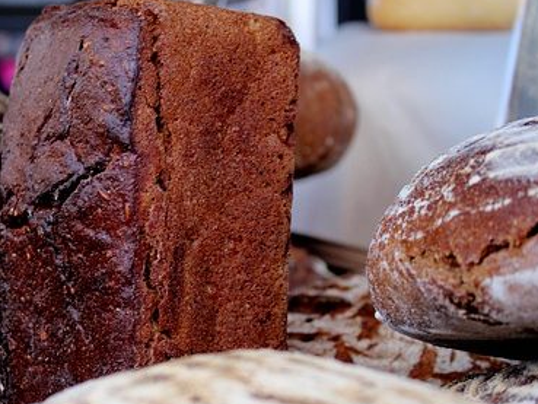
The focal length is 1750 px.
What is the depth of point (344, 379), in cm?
74.2
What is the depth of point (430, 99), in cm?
143.8
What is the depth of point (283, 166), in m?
0.970
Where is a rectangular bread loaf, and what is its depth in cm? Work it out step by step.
Pixel: (142, 191)
Edge pixels: (80, 381), (197, 5)
Apparent size = √((197 - 80)² + (381 - 5)²) = 394 px
Physical size ≈ 21.0 cm
Depth = focal length × physical size / apparent size = 1750 × 21.0 / 394 = 93.3 cm
